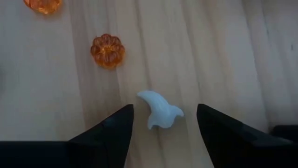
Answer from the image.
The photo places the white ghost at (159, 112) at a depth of 11 cm.
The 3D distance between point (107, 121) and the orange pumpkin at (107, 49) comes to 5 cm.
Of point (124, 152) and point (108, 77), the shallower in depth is point (124, 152).
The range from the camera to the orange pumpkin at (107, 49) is 10 cm.
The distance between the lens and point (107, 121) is 8 cm.
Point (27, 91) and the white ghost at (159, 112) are 9 cm apart.
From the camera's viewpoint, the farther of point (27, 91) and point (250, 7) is point (250, 7).
